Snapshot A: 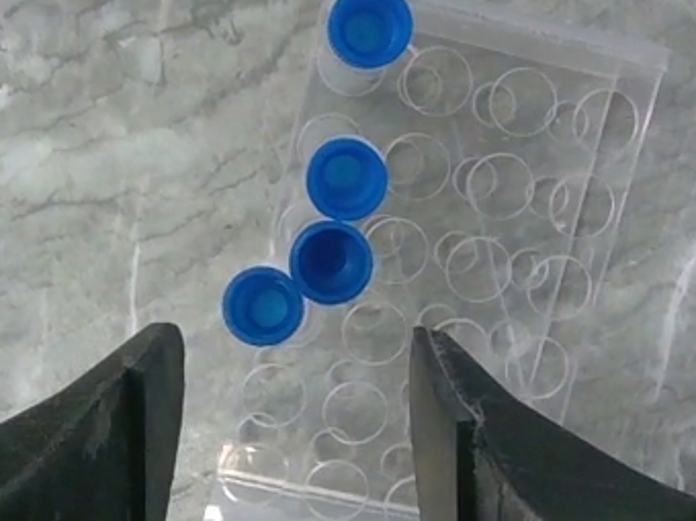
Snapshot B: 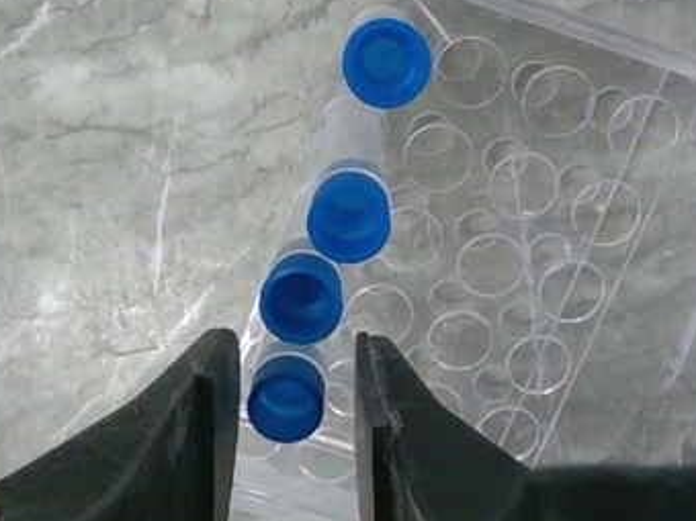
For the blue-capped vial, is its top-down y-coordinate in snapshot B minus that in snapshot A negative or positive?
negative
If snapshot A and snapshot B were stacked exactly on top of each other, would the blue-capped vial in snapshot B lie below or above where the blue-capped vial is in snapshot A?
above
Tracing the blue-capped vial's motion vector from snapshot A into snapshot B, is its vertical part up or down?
up
